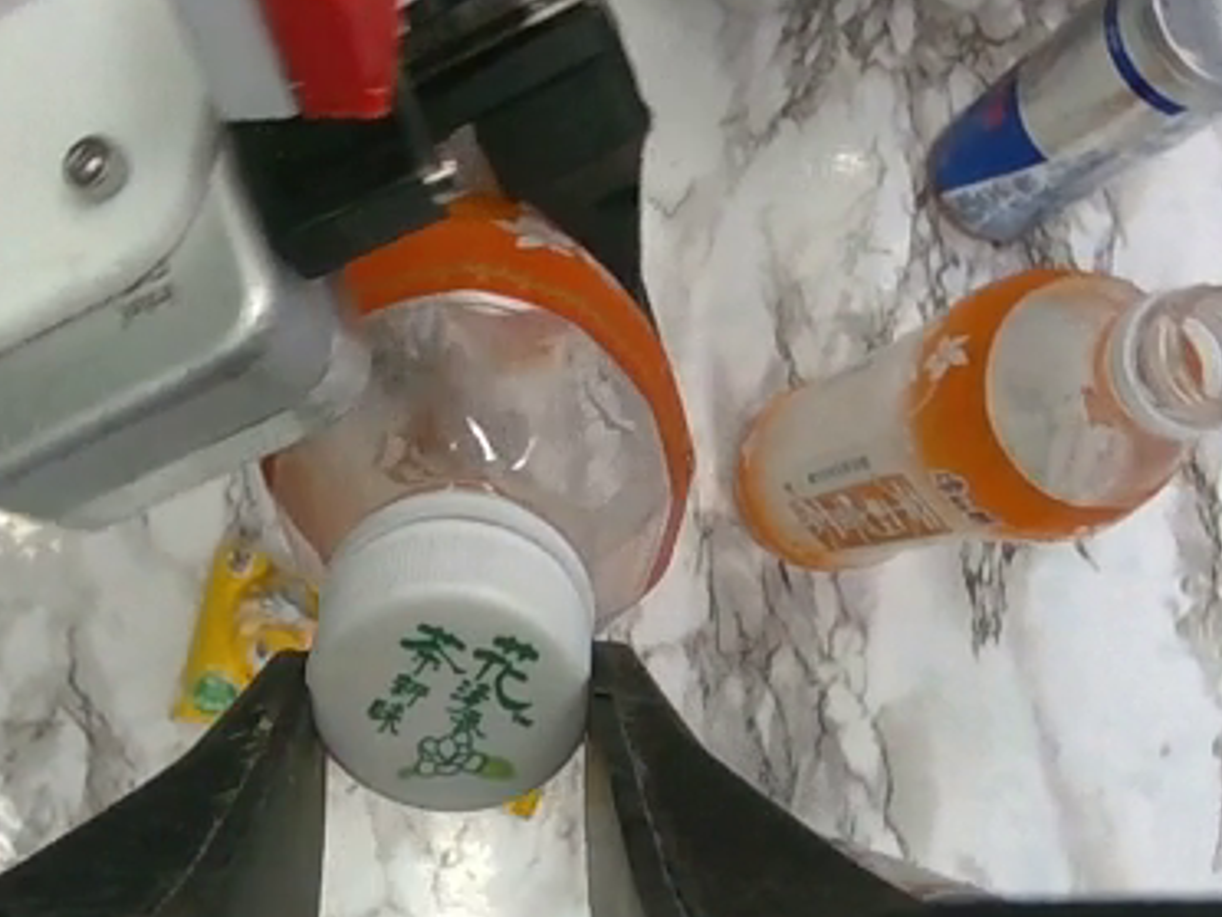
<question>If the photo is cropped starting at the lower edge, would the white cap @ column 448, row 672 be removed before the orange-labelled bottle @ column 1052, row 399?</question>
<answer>yes</answer>
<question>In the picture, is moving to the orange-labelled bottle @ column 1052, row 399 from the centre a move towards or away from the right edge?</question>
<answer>towards</answer>
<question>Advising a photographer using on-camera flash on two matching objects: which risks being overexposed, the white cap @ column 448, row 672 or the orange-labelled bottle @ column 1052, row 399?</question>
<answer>the white cap</answer>
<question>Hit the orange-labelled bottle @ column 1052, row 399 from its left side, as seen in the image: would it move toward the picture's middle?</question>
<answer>no</answer>
